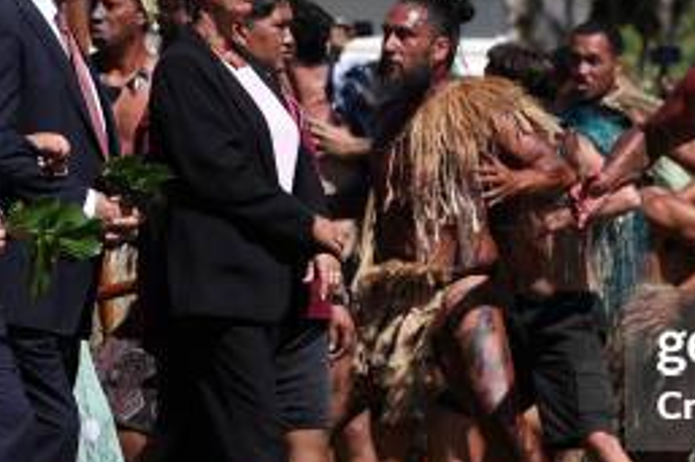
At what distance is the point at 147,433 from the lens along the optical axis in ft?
65.8

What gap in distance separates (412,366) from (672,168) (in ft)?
15.7

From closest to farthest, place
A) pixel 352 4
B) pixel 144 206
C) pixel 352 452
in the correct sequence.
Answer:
1. pixel 144 206
2. pixel 352 452
3. pixel 352 4

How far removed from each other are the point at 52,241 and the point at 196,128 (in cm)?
267

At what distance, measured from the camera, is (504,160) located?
20.4m

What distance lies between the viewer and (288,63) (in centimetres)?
2183

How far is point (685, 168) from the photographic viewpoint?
2488 cm

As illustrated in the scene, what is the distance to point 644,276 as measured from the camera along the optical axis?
24.6 meters

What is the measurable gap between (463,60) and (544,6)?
2326 cm

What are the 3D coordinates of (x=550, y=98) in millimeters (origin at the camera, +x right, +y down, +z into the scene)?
(824, -538, 23323)

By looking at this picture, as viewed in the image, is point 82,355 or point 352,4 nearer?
point 82,355

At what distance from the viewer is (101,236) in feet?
49.6

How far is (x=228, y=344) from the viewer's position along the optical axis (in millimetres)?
17243

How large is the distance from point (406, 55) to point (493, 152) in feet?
2.51

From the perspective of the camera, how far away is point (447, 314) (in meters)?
20.5

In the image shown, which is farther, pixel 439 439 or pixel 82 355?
pixel 439 439

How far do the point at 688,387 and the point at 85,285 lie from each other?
3.84 m

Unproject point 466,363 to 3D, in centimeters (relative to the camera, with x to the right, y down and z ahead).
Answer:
(42, 47, 2038)

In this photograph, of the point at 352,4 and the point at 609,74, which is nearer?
the point at 609,74

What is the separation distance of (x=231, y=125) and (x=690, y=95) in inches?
103

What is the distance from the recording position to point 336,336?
18031 mm

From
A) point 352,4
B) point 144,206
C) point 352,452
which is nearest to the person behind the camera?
point 144,206

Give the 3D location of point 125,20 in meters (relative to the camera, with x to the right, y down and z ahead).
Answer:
(-0.77, -0.73, 19.84)
